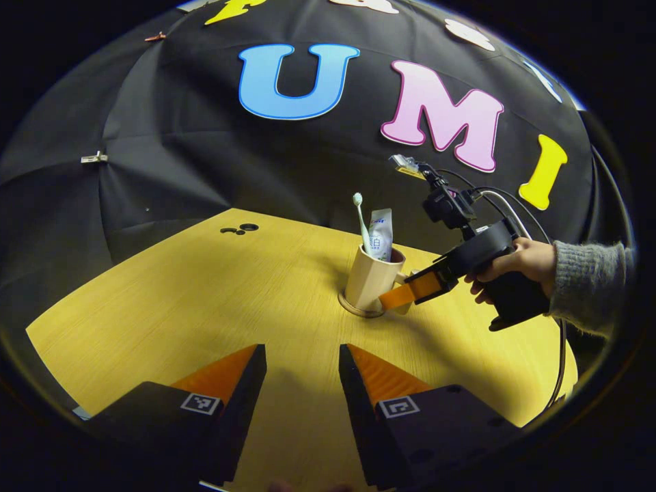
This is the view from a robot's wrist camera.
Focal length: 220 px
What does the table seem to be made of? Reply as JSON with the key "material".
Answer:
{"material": "wood"}
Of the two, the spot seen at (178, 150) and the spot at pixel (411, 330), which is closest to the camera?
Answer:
The spot at pixel (411, 330).
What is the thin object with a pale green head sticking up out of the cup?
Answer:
A toothbrush
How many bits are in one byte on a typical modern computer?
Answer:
Eight bits
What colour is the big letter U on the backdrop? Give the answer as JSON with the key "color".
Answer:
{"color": "blue"}
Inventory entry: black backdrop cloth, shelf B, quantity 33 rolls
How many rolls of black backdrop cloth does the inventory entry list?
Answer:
The entry lists 33 rolls of black backdrop cloth.
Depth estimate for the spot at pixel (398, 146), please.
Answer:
About 48.2 cm.
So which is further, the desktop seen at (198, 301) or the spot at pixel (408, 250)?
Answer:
The spot at pixel (408, 250).
